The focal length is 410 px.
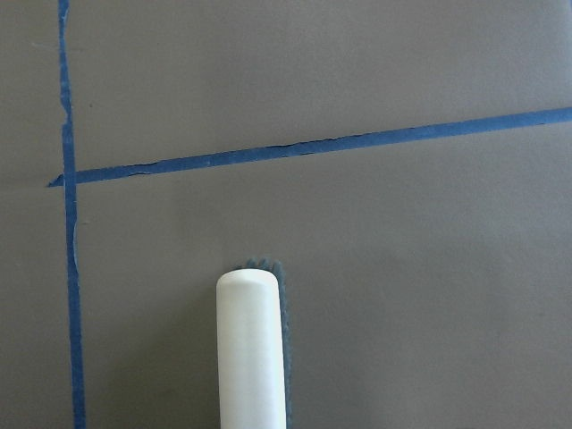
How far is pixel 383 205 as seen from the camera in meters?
0.306

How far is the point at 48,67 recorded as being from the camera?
34.4cm

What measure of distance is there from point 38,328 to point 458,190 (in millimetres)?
339

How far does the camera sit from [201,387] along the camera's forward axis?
308 mm

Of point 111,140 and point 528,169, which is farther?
point 111,140

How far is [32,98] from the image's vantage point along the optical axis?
1.125ft

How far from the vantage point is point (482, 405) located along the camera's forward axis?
0.287 meters

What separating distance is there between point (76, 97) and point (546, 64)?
1.203 ft

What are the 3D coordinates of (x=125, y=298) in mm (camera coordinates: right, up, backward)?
(-125, -66, -320)

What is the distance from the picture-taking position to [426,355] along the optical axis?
0.294 meters

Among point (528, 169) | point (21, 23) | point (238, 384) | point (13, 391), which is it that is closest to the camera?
point (238, 384)

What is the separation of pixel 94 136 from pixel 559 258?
363mm

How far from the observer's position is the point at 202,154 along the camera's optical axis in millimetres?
324

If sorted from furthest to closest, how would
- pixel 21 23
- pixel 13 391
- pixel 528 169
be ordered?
pixel 21 23 > pixel 13 391 > pixel 528 169

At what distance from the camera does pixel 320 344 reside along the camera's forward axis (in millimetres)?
302

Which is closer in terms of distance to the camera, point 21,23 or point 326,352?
point 326,352

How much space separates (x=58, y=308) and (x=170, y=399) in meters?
0.113

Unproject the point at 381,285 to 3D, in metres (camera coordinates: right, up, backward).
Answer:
(0.069, -0.053, -0.302)

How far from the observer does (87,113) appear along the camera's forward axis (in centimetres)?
33.7

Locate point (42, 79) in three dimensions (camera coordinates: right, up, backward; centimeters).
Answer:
(-20.4, 11.2, -34.4)

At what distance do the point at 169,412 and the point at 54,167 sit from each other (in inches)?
8.40

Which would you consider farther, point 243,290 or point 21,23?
point 21,23

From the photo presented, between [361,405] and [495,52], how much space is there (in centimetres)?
27.8
